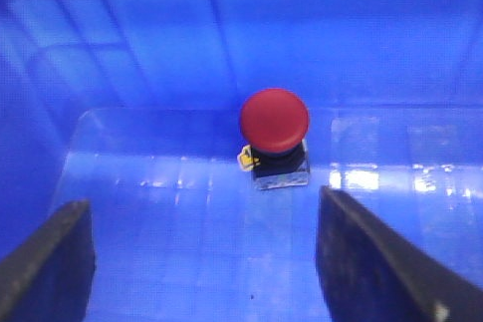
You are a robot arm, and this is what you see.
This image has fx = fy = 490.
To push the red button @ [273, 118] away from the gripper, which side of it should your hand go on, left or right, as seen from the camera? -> left
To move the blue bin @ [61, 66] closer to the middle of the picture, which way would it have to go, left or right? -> right
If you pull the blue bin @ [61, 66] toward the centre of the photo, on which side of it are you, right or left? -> right
